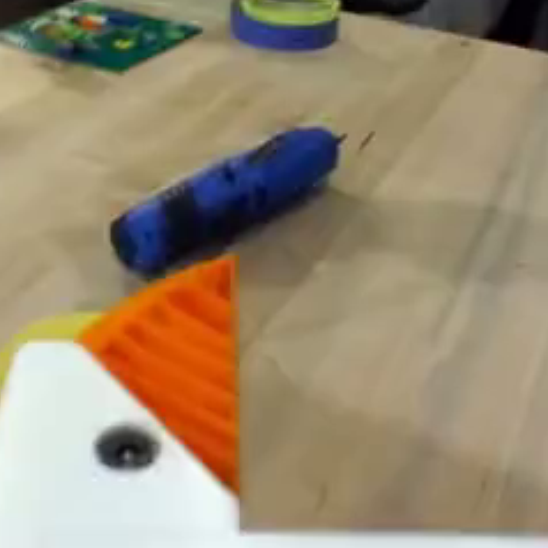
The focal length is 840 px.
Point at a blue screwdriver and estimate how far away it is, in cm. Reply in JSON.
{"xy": [231, 196], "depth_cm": 54.8}
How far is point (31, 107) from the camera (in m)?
0.730
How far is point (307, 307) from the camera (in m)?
0.505
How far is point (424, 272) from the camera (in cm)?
54.8
